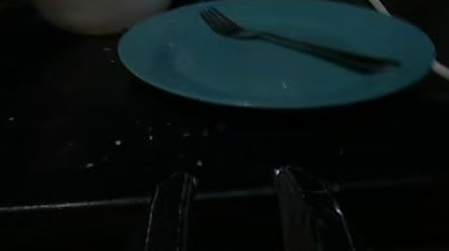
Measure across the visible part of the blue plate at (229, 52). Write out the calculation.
Actual span ≈ 21.0 cm
Endpoints: (119, 52), (433, 52)
Apparent span = 433 - 119 = 314 px
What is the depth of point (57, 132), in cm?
27.9
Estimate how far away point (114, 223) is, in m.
0.227
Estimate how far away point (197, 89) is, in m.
0.286
